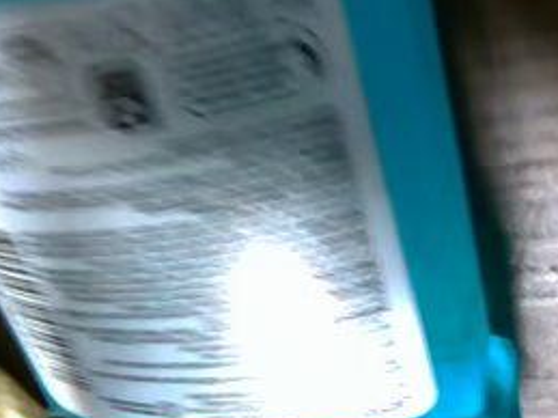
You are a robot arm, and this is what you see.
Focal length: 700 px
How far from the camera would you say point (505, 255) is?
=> About 101 millimeters.
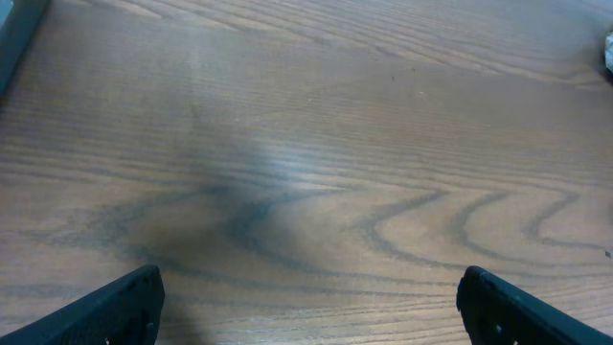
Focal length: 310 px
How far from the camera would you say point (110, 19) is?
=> About 288 millimeters.
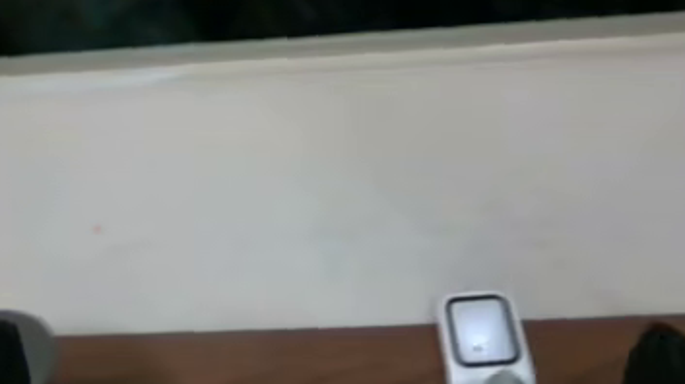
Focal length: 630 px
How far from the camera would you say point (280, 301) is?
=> About 823 millimeters.
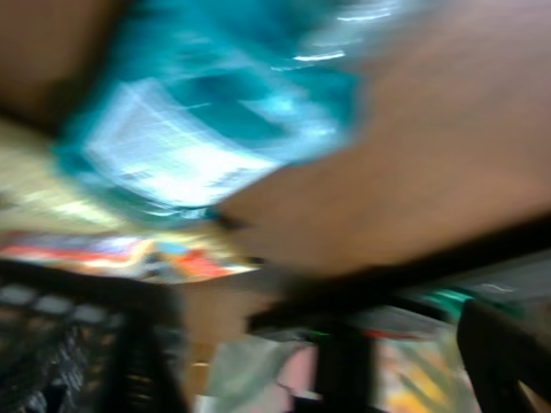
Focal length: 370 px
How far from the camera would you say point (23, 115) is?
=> About 188 millimeters.
